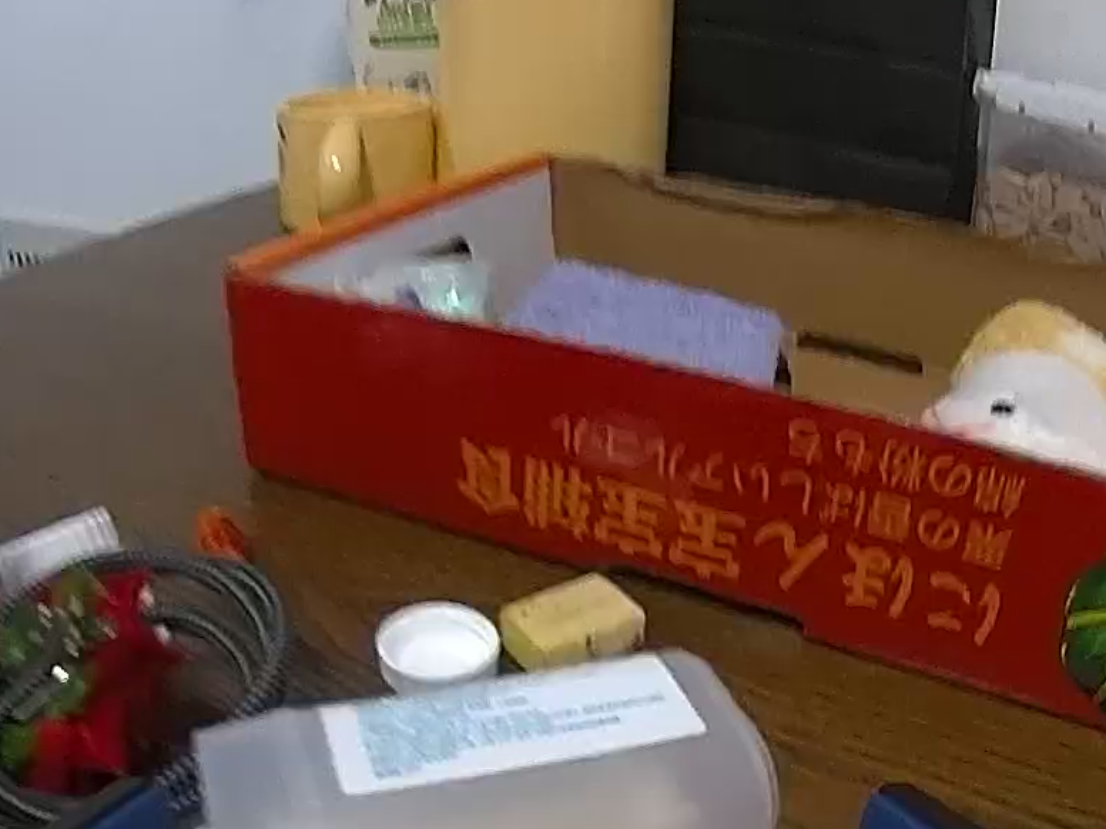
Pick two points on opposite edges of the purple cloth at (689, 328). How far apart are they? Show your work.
Actual size ~ 9.6 cm
Endpoints: (529, 291), (779, 349)
Size in pixels = sqrt((779 - 529)**2 + (349 - 291)**2) = 257 px
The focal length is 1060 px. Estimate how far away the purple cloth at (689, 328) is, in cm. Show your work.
Distance from the camera = focal length * actual size / size in pixels = 1060 * 9.6 / 257 = 39.6 cm
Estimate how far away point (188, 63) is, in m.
1.010
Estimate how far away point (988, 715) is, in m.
0.253
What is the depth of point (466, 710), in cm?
15.7
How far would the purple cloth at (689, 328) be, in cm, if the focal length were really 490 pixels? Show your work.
Distance from the camera = focal length * actual size / size in pixels = 490 * 9.6 / 257 = 18.3 cm
